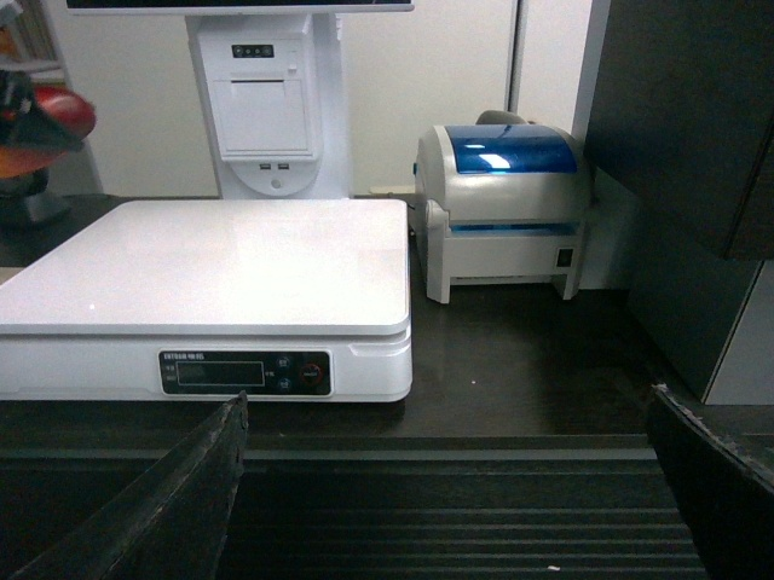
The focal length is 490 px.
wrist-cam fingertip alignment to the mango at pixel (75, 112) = 275 mm left, 3 mm up
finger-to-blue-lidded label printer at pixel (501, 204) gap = 428 mm
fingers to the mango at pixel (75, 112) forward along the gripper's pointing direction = 342 mm
